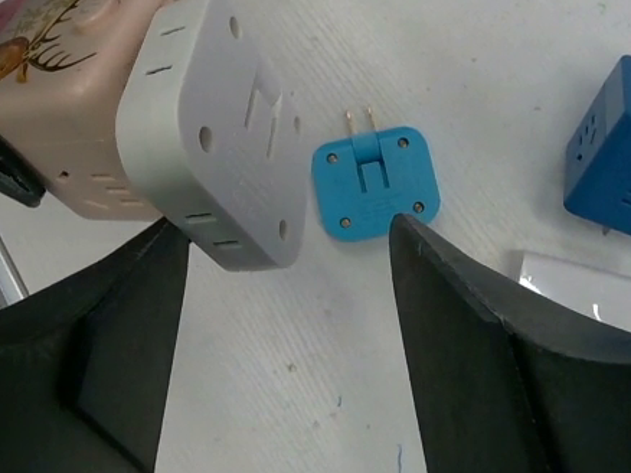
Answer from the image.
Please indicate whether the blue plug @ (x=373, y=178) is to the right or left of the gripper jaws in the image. right
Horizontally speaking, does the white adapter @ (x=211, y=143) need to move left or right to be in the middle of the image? right
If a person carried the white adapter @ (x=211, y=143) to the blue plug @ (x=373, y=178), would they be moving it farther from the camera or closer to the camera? farther
